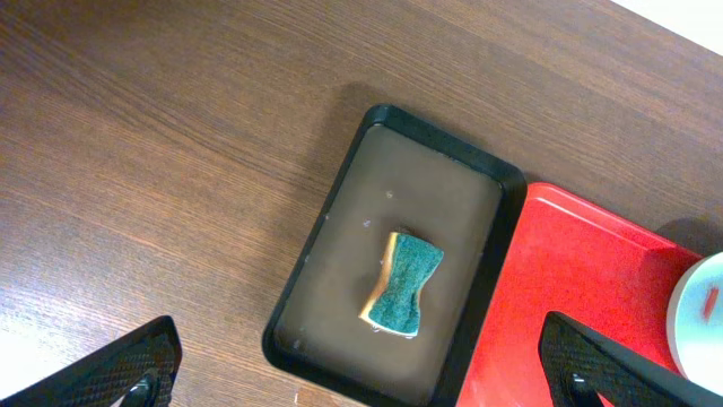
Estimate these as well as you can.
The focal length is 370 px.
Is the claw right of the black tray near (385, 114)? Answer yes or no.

no

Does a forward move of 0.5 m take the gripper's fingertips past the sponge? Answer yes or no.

yes

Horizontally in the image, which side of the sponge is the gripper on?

left

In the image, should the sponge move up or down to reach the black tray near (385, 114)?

up

